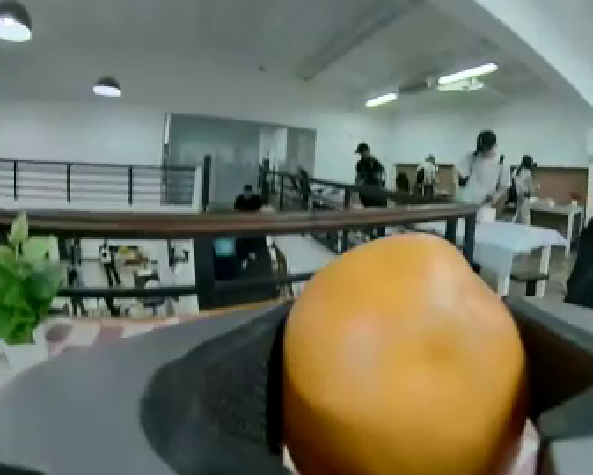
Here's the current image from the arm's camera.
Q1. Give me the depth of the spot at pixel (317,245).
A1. 3981mm

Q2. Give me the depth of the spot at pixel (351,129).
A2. 6079mm

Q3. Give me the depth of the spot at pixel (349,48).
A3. 3637mm

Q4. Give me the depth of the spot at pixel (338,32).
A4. 3546mm

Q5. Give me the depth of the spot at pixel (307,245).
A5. 4266mm

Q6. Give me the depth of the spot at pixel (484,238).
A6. 1478mm

